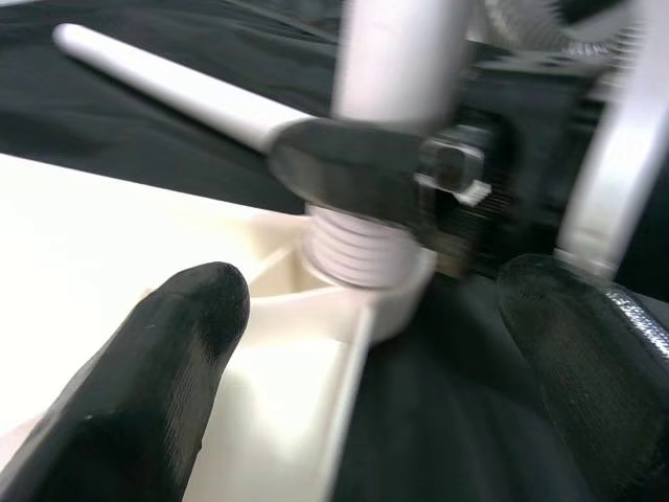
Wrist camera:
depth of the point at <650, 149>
around 7.8 cm

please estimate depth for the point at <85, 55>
around 28.6 cm

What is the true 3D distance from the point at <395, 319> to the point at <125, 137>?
around 18.3 cm

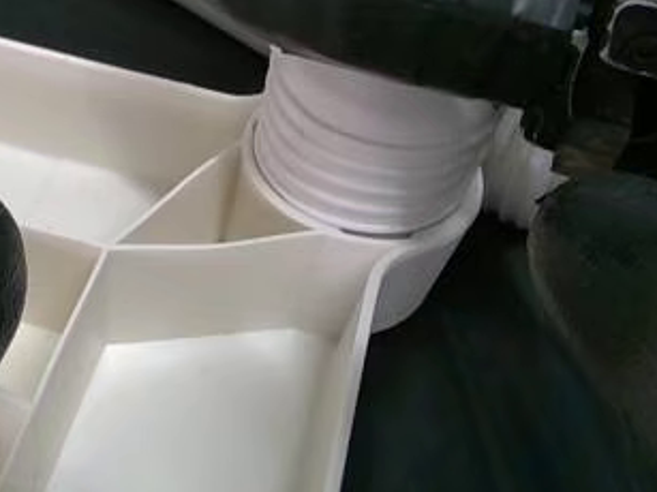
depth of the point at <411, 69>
around 13.1 cm

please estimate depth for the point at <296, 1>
around 12.3 cm

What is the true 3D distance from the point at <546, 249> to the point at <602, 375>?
around 1.5 cm

